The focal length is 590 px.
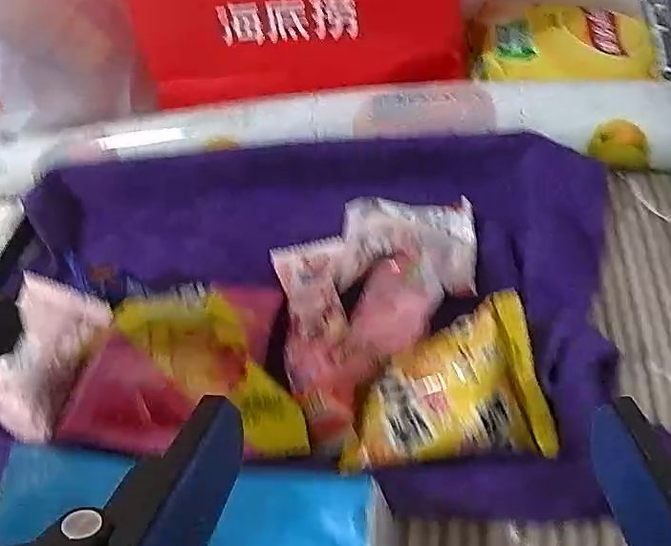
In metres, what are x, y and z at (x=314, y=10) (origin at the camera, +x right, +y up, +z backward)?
(-0.016, 0.163, -0.343)

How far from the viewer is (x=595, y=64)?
1.175 feet

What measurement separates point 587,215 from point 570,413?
0.124 metres

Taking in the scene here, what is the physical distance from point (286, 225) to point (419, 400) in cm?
16.5

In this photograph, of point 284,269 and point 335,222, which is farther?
point 335,222

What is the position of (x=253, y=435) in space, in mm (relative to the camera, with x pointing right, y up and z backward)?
(-34, -65, -230)

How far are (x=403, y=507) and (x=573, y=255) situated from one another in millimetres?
141

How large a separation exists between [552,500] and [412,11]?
0.281 m

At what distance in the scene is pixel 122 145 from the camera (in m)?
0.374

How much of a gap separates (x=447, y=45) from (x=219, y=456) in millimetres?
314

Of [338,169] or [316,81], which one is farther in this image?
[316,81]

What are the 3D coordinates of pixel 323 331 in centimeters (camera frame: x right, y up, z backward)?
(-0.5, -2.6, -26.1)

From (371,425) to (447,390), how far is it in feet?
0.101

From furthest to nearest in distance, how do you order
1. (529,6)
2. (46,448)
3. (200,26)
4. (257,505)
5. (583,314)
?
1. (529,6)
2. (200,26)
3. (583,314)
4. (46,448)
5. (257,505)

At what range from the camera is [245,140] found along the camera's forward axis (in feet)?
1.168

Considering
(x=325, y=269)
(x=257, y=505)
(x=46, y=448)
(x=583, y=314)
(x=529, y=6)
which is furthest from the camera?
(x=529, y=6)

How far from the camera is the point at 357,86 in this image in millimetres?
379

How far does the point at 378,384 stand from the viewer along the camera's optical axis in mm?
224

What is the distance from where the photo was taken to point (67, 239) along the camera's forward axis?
1.195ft

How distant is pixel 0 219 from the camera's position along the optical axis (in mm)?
420

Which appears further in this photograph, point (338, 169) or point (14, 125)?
point (14, 125)

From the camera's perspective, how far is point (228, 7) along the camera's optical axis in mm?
353

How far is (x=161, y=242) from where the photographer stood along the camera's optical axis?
359 millimetres
